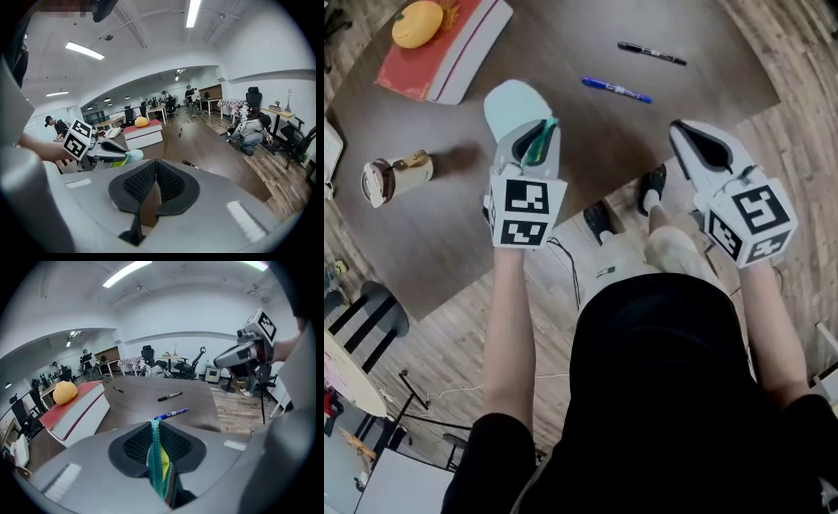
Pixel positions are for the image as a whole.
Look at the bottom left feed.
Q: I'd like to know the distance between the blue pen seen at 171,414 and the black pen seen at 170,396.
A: 11.5cm
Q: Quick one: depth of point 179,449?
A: 6.5cm
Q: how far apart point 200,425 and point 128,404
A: 32.7cm
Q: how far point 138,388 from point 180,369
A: 185.0cm
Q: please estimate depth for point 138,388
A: 49.0cm
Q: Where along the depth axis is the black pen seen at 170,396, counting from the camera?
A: 36.6cm
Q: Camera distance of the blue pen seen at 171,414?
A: 26.7cm
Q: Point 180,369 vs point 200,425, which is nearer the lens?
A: Point 200,425
